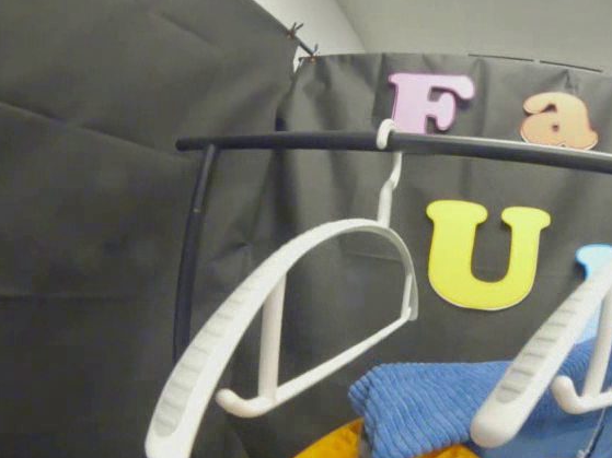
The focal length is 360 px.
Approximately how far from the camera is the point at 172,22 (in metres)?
0.81

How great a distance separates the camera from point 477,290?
853 mm

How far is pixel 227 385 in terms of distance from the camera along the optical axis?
977mm

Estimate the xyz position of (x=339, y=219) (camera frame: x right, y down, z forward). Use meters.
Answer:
(0.101, -0.034, 1.042)

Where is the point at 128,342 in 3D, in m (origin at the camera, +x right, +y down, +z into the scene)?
(-0.450, 0.302, 0.736)

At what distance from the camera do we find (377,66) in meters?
1.15

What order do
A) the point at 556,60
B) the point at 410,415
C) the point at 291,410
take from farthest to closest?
the point at 556,60
the point at 291,410
the point at 410,415

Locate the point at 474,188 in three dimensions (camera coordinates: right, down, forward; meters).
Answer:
(0.487, -0.139, 0.928)

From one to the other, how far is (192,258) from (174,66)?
0.77 metres

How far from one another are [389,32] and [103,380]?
292.3cm

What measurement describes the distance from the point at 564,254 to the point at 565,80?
72.8cm

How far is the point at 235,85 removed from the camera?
1057 millimetres

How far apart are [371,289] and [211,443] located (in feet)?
2.53

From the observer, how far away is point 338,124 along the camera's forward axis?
1134mm

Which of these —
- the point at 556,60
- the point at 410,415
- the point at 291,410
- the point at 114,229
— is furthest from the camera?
the point at 556,60

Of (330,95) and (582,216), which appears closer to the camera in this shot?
(582,216)

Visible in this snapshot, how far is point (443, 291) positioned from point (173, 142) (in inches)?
34.44

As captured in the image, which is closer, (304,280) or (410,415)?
(410,415)

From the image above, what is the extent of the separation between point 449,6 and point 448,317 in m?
2.29

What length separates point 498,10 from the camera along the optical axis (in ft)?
5.35

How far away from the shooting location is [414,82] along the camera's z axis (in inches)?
42.24

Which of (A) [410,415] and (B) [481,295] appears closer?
(A) [410,415]

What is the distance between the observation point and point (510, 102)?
3.084ft
